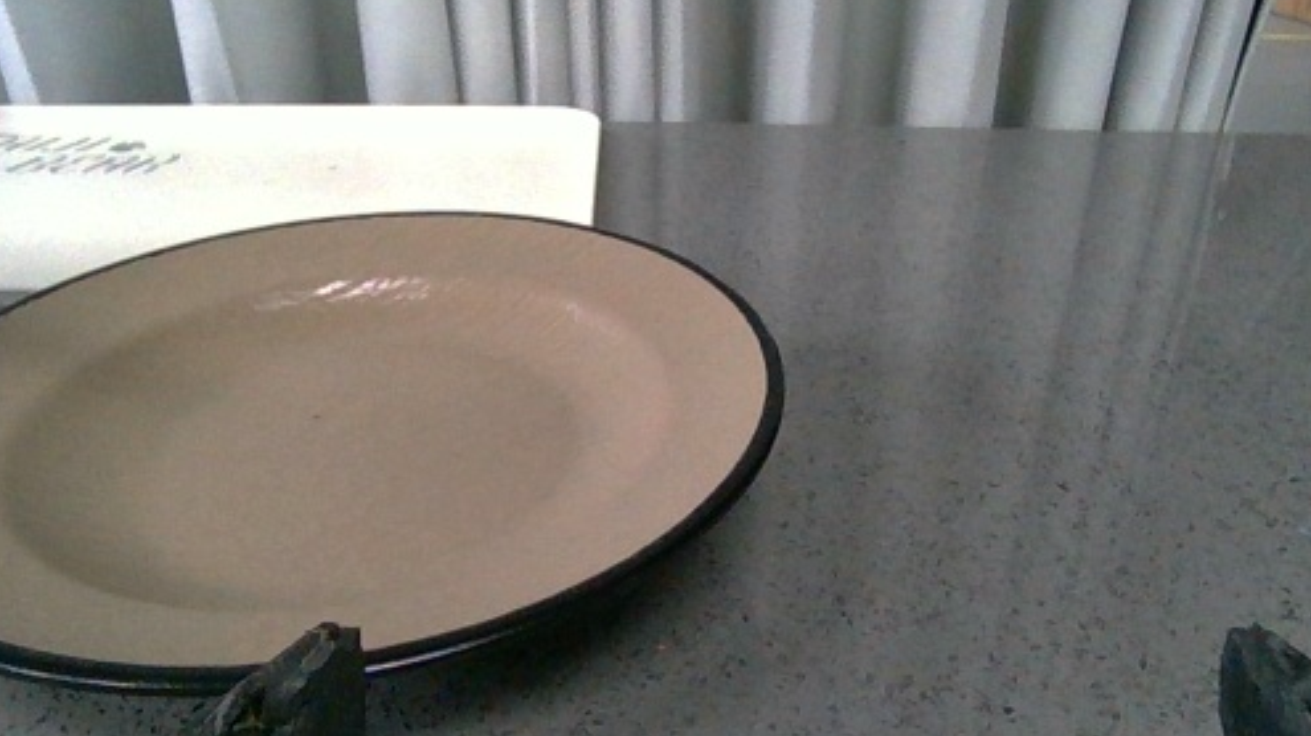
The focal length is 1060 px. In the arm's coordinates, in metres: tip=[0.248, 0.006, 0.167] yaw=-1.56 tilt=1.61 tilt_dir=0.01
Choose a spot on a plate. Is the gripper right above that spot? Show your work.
Plate: pixel (313, 422)
Going straight down, the gripper lands: below the picture
Gap right in the picture ≈ -0.119 m
Gap up in the picture ≈ 0.198 m
Picture right, in the arm's axes = (cos(yaw), sin(yaw)) = (cos(-1.56), sin(-1.56)) = (0.011, -1.000)
Picture up, in the arm's axes = (-sin(yaw), cos(yaw)) = (1.000, 0.011)
Move = gap right * picture right + gap up * picture up = -0.119 * (0.011, -1.000) + 0.198 * (1.000, 0.011) = (0.197, 0.121) m
New position = tip + move = (0.248, 0.006) + (0.197, 0.121) = (0.445, 0.127) m
Distance to move = sqrt(0.197^2 + 0.121^2) = 0.231 m
Lined up (within 0.02 m)? 0.231 >= 0.02, so no
